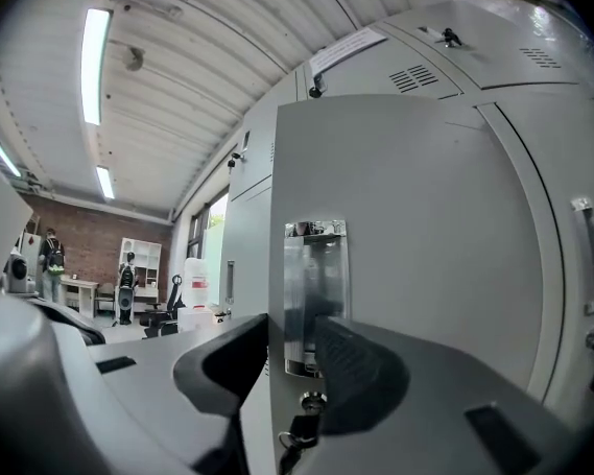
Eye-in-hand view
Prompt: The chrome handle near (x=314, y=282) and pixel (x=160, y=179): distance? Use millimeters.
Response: Around 3454 mm.

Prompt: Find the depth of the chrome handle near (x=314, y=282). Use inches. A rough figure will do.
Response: I'd estimate 4 in.

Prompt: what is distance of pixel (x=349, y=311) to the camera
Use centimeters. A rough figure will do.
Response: I'd estimate 10 cm.

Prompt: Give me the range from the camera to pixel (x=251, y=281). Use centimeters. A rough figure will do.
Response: 31 cm or so.

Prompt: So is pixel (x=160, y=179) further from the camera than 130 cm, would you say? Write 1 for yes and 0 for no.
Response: 1

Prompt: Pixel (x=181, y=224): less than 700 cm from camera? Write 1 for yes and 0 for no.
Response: 1

